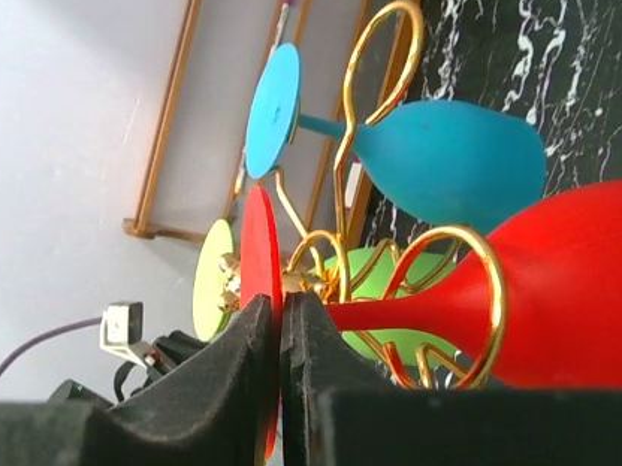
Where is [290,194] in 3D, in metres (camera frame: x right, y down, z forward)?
(-0.032, -0.061, 0.944)

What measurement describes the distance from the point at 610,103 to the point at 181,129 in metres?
0.602

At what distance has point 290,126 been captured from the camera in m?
0.292

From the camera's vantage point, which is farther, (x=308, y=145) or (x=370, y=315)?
(x=308, y=145)

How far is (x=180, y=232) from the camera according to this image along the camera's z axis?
2.878ft

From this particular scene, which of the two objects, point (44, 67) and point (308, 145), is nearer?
point (44, 67)

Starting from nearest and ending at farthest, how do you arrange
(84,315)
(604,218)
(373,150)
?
(604,218) < (373,150) < (84,315)

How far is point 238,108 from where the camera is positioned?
921 mm

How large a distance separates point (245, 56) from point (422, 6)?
0.280 m

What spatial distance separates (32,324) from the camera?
853 millimetres

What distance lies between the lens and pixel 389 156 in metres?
0.337

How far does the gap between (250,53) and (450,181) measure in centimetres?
65.7

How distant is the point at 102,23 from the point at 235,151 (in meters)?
0.264

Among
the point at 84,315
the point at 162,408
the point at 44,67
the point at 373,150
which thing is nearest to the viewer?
the point at 162,408

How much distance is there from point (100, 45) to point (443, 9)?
1.570 ft

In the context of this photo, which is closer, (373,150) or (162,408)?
(162,408)

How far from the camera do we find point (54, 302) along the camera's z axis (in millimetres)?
860

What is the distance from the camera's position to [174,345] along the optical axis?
1.918ft

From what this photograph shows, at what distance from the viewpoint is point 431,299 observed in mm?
174

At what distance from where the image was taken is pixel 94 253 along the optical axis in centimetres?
87.3

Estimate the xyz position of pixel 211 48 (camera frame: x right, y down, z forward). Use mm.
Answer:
(-151, -279, 891)

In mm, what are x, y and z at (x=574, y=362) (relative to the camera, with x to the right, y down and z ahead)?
(73, 36, 162)

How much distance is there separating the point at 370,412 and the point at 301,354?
0.210ft
